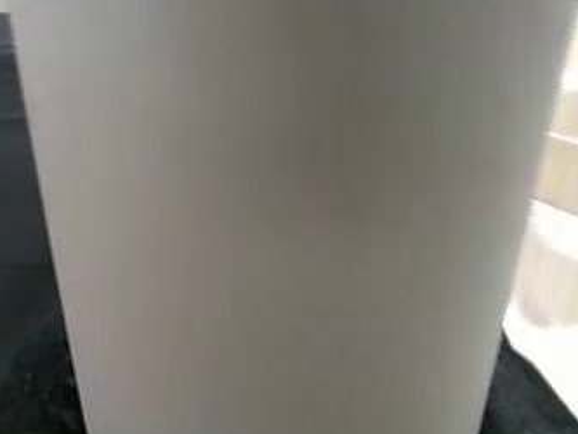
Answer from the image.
What's the 3D distance the point at 264,146 to the leg @ 294,221?
0.6cm
Tell me the distance between the point at 84,335 and the point at 42,374.
1.4cm
depth of the leg @ 294,221
[A] 3.1cm
[B] 4.9cm
[C] 12.4cm
[D] 7.8cm
B
